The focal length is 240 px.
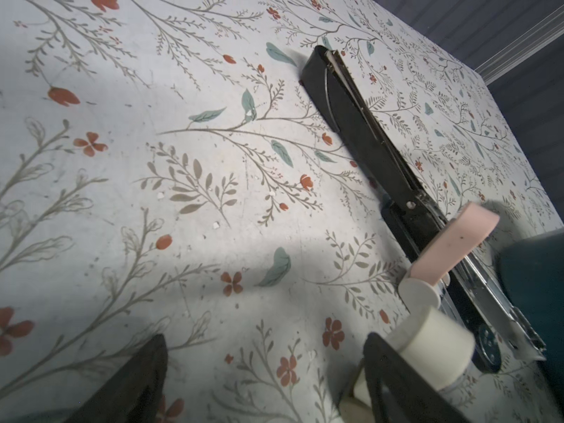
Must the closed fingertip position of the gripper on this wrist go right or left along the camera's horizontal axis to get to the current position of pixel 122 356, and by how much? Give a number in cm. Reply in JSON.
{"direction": "left", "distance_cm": 5.5}

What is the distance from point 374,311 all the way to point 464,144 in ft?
1.140

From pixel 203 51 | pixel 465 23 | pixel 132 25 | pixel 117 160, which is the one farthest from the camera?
pixel 465 23

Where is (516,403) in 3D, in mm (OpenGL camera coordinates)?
(200, -153, -218)

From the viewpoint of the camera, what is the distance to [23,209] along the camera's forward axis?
86 mm

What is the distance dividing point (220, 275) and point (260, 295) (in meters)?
0.024

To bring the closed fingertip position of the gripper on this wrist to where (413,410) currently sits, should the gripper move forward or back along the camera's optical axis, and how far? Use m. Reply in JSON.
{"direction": "back", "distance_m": 0.026}

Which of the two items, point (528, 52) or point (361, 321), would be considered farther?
point (528, 52)

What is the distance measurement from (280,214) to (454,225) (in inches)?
3.98

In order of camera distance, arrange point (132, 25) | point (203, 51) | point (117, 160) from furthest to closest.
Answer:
point (203, 51)
point (132, 25)
point (117, 160)

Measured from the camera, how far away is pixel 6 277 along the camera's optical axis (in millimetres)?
78

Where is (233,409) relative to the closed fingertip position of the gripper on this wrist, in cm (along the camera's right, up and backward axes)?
(-1.4, -3.0, -0.9)

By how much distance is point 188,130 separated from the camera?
13.8 cm

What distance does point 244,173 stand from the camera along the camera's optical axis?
149 millimetres

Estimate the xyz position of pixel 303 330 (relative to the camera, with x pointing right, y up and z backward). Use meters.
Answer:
(0.012, -0.062, -0.134)

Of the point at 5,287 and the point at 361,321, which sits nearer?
the point at 5,287

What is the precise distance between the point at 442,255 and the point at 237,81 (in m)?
0.176

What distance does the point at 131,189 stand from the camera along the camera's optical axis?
0.110m

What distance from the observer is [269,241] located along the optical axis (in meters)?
0.142

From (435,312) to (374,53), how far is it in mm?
341

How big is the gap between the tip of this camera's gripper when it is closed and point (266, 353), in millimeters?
29

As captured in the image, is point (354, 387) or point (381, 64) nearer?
point (354, 387)

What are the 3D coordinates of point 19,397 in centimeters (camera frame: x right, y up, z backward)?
(-8.6, -5.6, -7.1)

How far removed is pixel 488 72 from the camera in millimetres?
670

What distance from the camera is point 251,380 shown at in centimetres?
11.0

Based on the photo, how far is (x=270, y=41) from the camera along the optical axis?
0.702ft

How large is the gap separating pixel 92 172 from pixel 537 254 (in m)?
0.382
